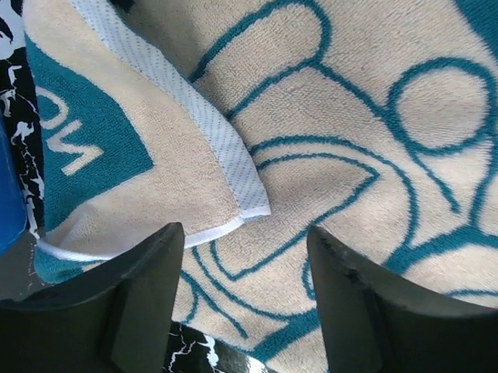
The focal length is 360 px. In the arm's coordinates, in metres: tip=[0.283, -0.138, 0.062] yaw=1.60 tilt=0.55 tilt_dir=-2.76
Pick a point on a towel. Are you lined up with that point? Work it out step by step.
Towel: at (377, 89)
Where the gripper would land: (265, 195)
Offset right in the image ~ 0.052 m
Offset up in the image ~ 0.058 m
Image right, in the arm's axes = (cos(yaw), sin(yaw)) = (cos(1.60), sin(1.60)) = (-0.029, 1.000)
Image up, in the arm's axes = (-sin(yaw), cos(yaw)) = (-1.000, -0.029)
Move = offset right * image right + offset up * image up = 0.052 * (-0.029, 1.000) + 0.058 * (-1.000, -0.029) = (-0.060, 0.050) m
New position = tip + move = (0.283, -0.138) + (-0.060, 0.050) = (0.223, -0.088) m
Length of the move = sqrt((-0.060)**2 + 0.050**2) = 0.078 m
Lined up (within 0.02 m)? 0.078 >= 0.02, so no
